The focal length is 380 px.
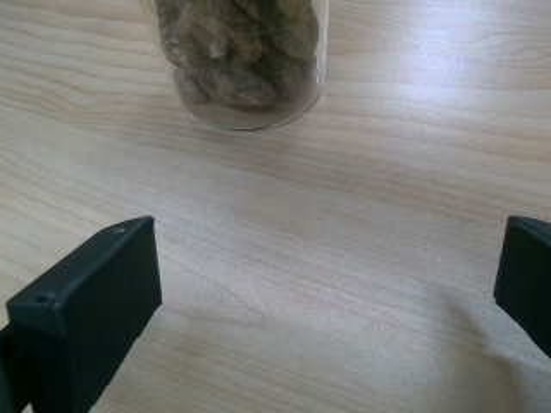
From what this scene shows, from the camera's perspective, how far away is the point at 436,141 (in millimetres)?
138

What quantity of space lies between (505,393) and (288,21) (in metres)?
0.121

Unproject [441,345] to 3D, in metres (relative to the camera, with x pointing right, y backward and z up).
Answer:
(0.046, -0.100, -0.038)

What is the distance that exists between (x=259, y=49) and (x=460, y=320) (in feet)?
0.336

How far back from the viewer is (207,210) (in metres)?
0.129

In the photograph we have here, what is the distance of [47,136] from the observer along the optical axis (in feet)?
0.503

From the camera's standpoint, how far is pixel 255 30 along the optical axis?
0.114 meters

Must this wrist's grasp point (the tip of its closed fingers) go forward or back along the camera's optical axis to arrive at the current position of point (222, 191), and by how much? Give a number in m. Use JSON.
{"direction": "forward", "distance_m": 0.021}

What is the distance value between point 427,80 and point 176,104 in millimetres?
107

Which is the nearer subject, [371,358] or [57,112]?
[371,358]

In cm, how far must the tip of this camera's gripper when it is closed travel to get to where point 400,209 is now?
3.0

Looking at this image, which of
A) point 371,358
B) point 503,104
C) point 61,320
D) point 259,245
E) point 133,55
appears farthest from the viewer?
point 133,55

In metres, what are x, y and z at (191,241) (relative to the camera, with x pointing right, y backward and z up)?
(-0.027, -0.123, -0.011)

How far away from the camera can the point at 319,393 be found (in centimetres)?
9.7

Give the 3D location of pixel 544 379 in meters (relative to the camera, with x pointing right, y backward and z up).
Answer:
(0.071, -0.094, -0.045)

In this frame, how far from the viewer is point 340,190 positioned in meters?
0.130

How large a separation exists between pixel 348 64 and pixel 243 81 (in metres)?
0.060

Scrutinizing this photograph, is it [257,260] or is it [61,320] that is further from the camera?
[257,260]

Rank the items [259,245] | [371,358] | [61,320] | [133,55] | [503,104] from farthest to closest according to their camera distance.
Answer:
[133,55] > [503,104] > [259,245] > [371,358] > [61,320]

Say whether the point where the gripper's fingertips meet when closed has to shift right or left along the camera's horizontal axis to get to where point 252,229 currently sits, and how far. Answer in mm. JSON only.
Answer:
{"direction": "left", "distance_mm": 22}

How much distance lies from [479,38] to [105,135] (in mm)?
171

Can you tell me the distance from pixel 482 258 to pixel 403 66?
93 millimetres

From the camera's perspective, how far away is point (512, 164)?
13.0cm

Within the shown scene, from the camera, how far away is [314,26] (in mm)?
125

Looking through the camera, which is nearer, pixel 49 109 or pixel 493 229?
pixel 493 229

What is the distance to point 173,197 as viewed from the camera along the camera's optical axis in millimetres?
133

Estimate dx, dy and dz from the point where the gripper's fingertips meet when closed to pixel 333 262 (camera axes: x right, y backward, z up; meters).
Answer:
(0.003, -0.004, -0.011)
